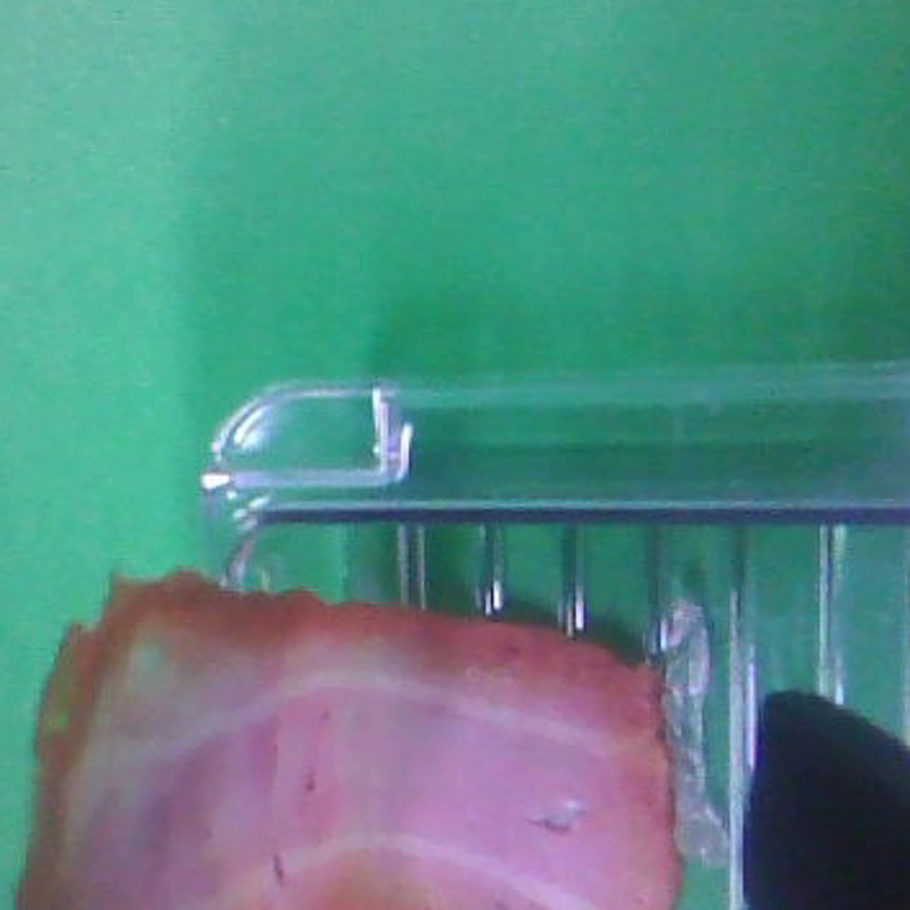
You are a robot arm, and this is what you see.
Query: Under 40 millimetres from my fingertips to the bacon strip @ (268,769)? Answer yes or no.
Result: yes
